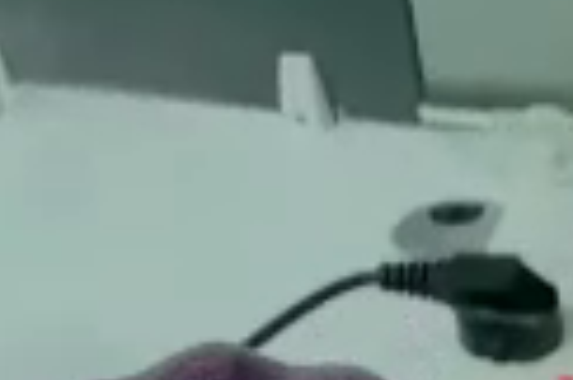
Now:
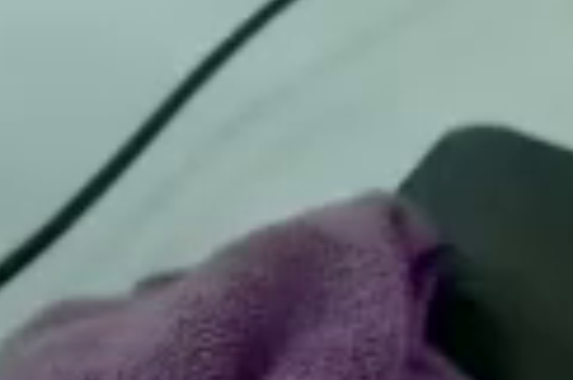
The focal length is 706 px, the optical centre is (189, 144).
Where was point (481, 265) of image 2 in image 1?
out of view
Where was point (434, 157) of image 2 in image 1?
out of view
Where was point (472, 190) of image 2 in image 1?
out of view
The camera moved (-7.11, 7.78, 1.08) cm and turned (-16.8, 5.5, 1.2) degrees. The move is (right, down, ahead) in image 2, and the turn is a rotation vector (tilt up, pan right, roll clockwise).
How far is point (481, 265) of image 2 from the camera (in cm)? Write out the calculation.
Match in image 1: out of view, so can't triangulate
Depth ≈ 16.9 cm
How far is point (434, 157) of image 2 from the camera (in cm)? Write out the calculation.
Match in image 1: out of view, so can't triangulate
Depth ≈ 20.3 cm
